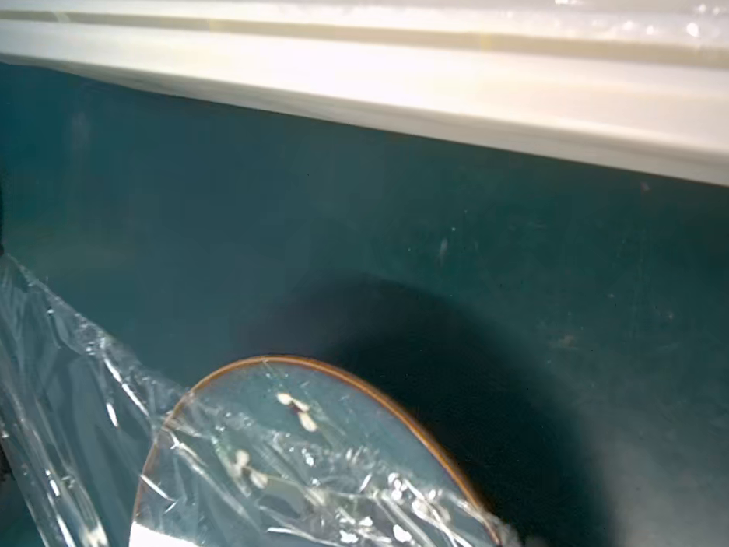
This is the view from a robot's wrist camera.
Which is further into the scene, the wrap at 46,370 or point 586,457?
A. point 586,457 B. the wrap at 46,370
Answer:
B.
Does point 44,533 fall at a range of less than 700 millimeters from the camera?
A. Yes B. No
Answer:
A.
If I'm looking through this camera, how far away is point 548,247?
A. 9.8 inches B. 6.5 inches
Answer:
B.
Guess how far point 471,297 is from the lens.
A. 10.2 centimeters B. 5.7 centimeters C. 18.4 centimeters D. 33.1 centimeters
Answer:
C.
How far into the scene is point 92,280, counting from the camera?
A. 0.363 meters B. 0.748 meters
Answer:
A.
